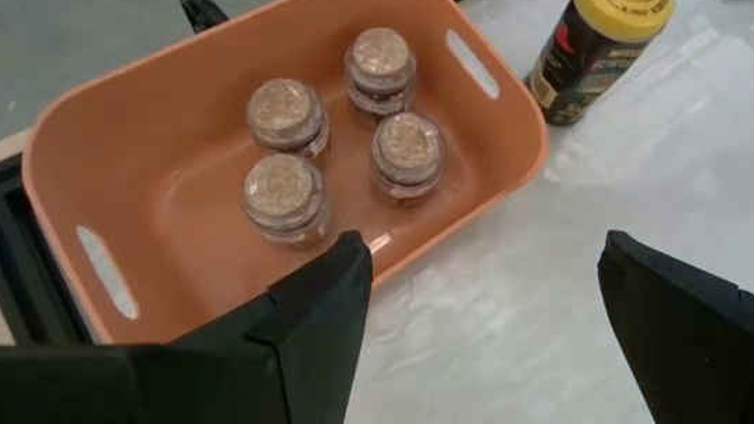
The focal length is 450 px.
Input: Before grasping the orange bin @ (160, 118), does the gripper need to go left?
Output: yes
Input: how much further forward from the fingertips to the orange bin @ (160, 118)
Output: 13.0 cm
